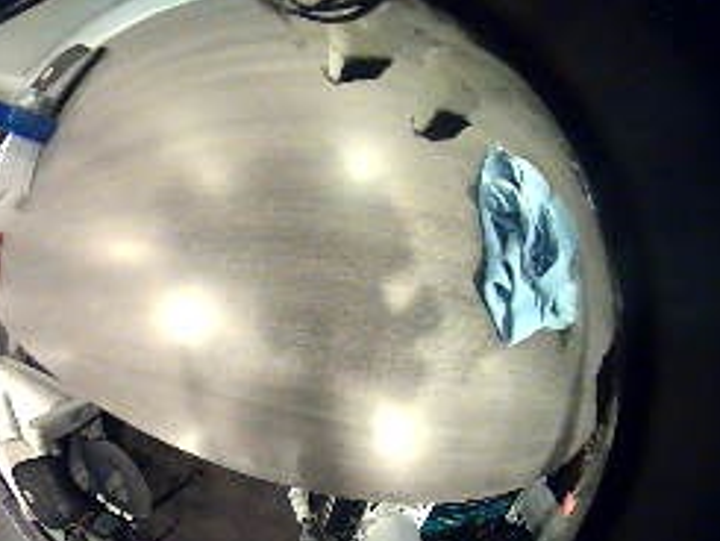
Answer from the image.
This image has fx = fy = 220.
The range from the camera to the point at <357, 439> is 0.195 m.
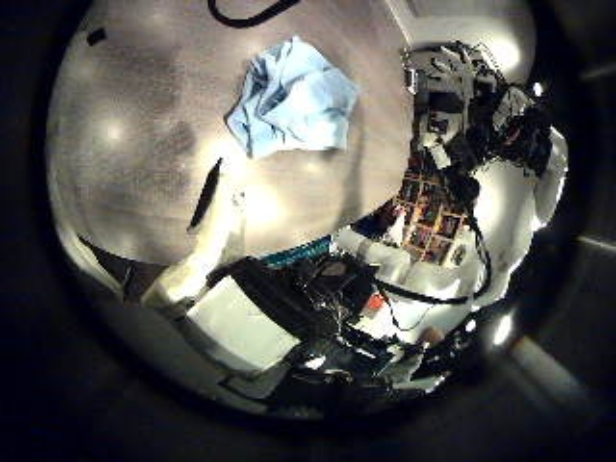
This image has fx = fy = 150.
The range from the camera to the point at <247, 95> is 0.193 m.
